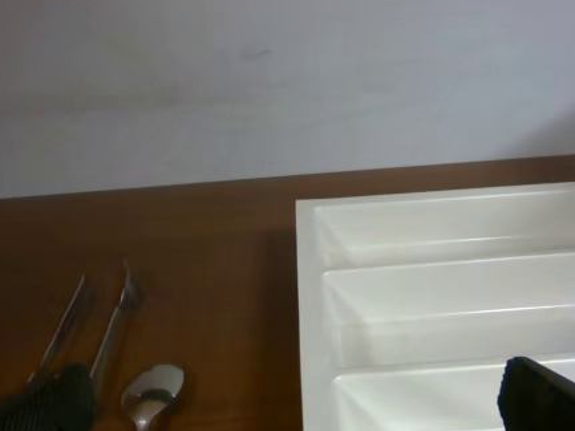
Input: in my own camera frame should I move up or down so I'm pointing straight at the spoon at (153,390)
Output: Direction: down.
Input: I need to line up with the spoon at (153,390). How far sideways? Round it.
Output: Best guess: 10 cm to the left.
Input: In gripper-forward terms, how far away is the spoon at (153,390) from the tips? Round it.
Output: Approx. 15 cm.
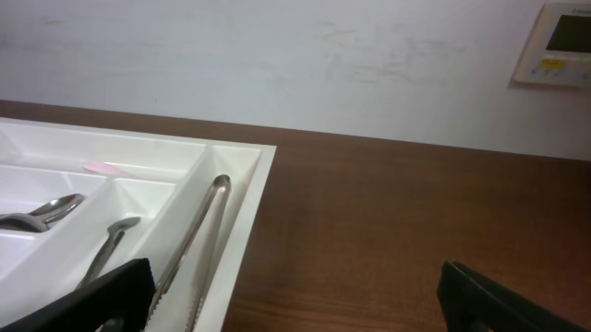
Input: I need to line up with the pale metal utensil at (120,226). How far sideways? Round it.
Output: Best guess: 20 cm to the left.
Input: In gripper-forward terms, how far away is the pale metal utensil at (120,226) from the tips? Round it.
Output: Approx. 21 cm.
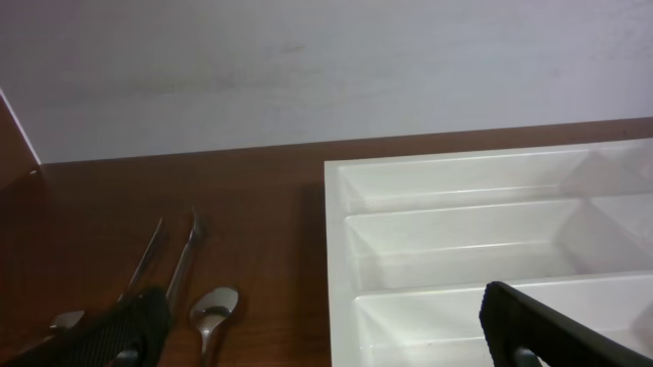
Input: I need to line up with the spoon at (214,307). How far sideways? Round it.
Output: Best guess: 10 cm to the left.
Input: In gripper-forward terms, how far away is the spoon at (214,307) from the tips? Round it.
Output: Approx. 15 cm.
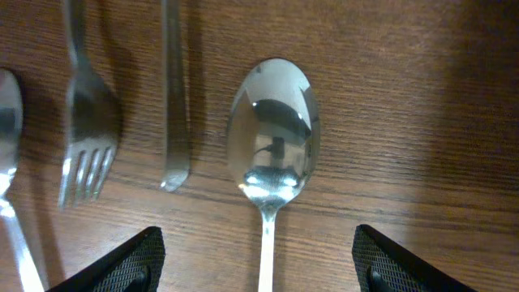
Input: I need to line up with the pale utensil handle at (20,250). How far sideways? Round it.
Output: Best guess: 14 cm to the left.
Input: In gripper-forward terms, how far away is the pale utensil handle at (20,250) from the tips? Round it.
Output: Approx. 4 cm.
